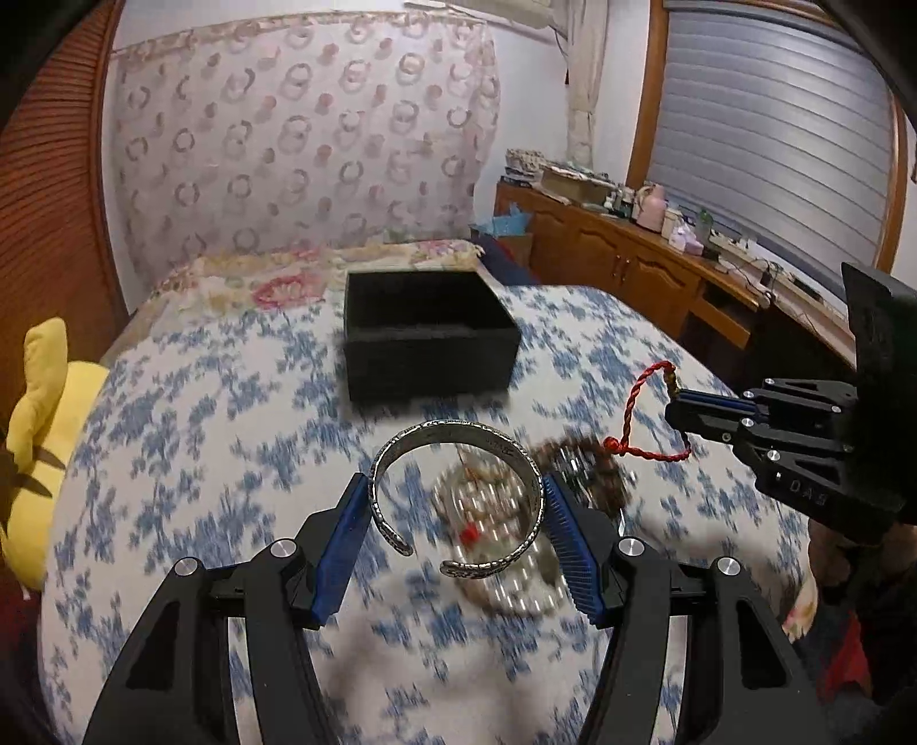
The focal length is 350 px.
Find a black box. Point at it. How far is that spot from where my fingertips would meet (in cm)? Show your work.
Where the fingertips would meet: at (457, 481), depth: about 13.1 cm
Black box: at (434, 337), depth: about 23.8 cm
Ahead = object depth - fingertip depth = 23.8 - 13.1 = 10.7 cm
Right of the fingertips: about -1.6 cm
Down from the fingertips: about -7.0 cm
Distance = sqrt(ahead^2 + right^2 + down^2) = sqrt(10.7^2 + (-1.6)^2 + (-7.0)^2) = 12.9 cm
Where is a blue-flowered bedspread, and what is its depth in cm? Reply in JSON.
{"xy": [221, 433], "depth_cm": 21.6}
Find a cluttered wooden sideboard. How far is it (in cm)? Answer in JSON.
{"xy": [708, 290], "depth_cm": 108.4}
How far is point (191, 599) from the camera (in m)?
0.047
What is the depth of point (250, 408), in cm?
24.0
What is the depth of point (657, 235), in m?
1.393
